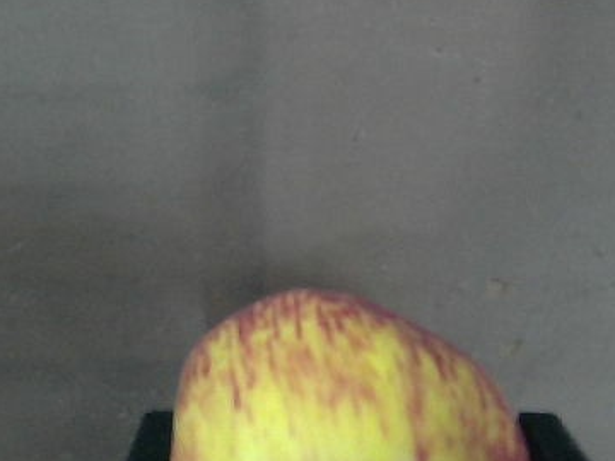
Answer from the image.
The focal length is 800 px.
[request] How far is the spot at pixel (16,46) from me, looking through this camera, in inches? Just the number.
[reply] 6.0
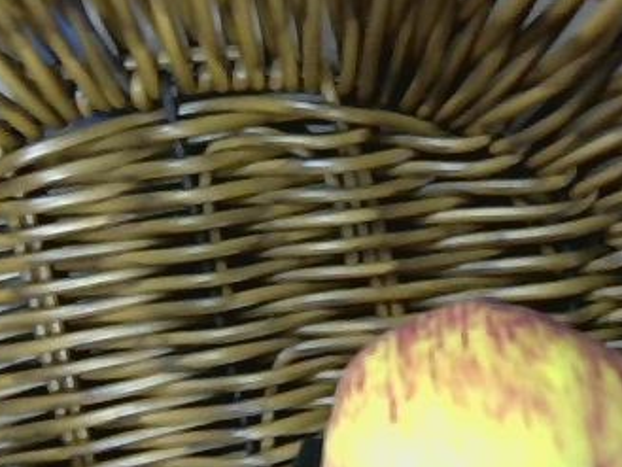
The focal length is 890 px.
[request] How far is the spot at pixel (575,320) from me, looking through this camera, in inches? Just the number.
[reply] 7.1
